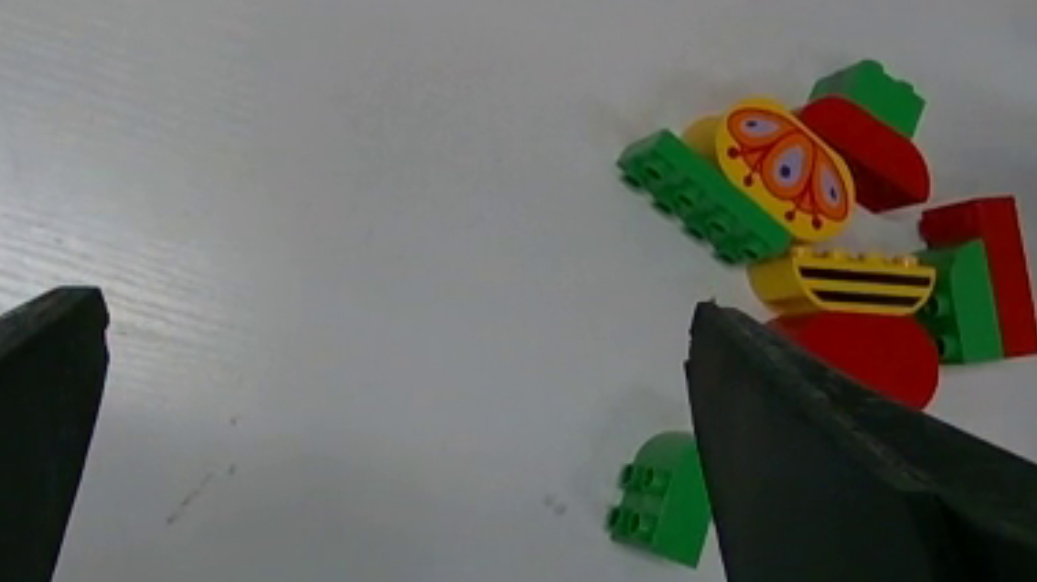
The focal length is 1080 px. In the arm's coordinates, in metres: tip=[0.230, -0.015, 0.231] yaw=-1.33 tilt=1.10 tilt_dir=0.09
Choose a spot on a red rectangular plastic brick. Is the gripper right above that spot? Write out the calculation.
Red rectangular plastic brick: pixel (991, 218)
Spot straight below the gripper: (223, 378)
Gap right in the image ≈ 0.290 m
Gap up in the image ≈ 0.066 m
Image right, in the arm's axes = (cos(yaw), sin(yaw)) = (cos(-1.33), sin(-1.33)) = (0.238, -0.971)
Image up, in the arm's axes = (-sin(yaw), cos(yaw)) = (0.971, 0.238)
Move = gap right × image right + gap up × image up = 0.290 × (0.238, -0.971) + 0.066 × (0.971, 0.238) = (0.133, -0.266) m
Goal = tip + move = (0.230, -0.015) + (0.133, -0.266) = (0.363, -0.281) m
Distance to move = √(0.133² + (-0.266)²) = 0.297 m
Lined up (within 0.02 m)? 0.297 ≥ 0.02, so no
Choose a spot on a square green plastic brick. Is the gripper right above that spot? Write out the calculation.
Square green plastic brick: pixel (961, 317)
Spot straight below the gripper: (223, 378)
Gap right in the image ≈ 0.272 m
Gap up in the image ≈ 0.027 m
Image right, in the arm's axes = (cos(yaw), sin(yaw)) = (cos(-1.33), sin(-1.33)) = (0.238, -0.971)
Image up, in the arm's axes = (-sin(yaw), cos(yaw)) = (0.971, 0.238)
Move = gap right × image right + gap up × image up = 0.272 × (0.238, -0.971) + 0.027 × (0.971, 0.238) = (0.091, -0.258) m
Goal = tip + move = (0.230, -0.015) + (0.091, -0.258) = (0.321, -0.273) m
Distance to move = √(0.091² + (-0.258)²) = 0.274 m
Lined up (within 0.02 m)? 0.274 ≥ 0.02, so no
